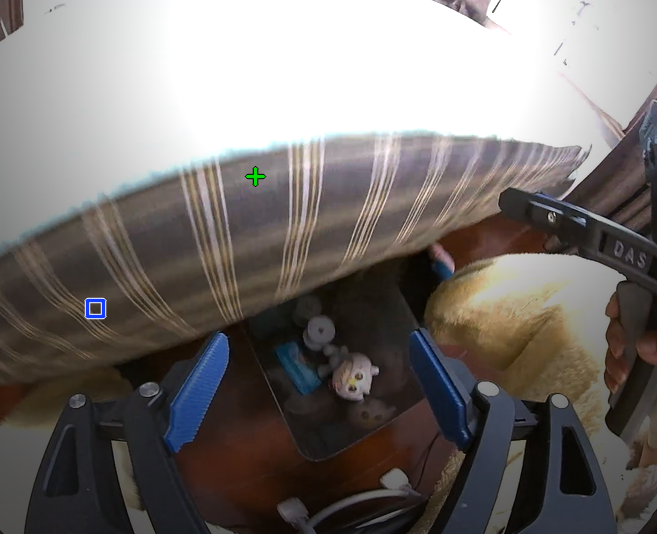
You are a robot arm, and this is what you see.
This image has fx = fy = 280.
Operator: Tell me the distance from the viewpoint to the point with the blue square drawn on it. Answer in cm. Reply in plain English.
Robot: Around 10 cm.
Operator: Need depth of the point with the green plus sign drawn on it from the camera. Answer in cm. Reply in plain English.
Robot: Maybe 9 cm.
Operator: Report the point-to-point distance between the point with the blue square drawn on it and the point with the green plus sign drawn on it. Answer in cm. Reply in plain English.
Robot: I'd say 10 cm.
